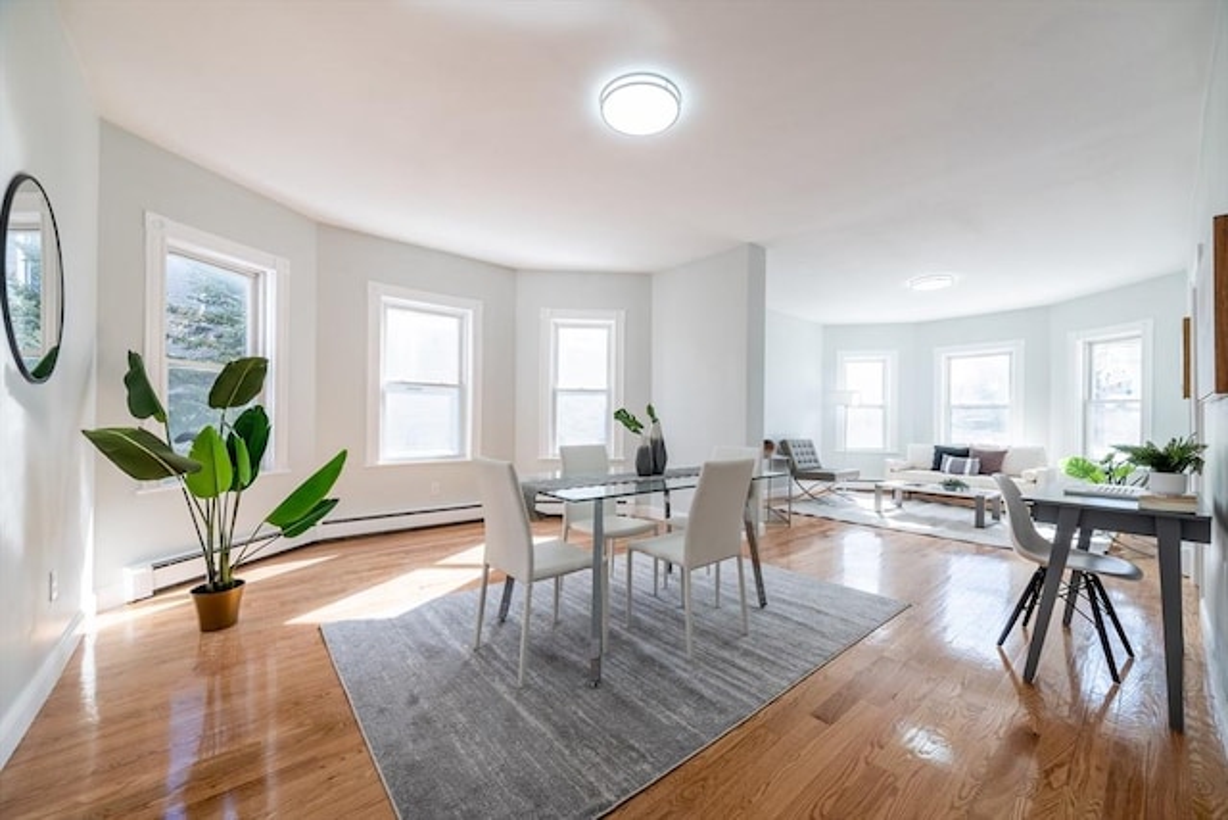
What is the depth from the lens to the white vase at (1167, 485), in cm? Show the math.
Edge pixels: (1147, 482), (1188, 485)
Physical size across the line of sight ≈ 17.5 cm
Size in the image = √((1188 − 1147)² + (485 − 482)²) = 41 px
Focal length ≈ 490 px
Distance from the camera = focal length × physical size ÷ size in the image = 490 × 17.5 ÷ 41 = 209.1 cm
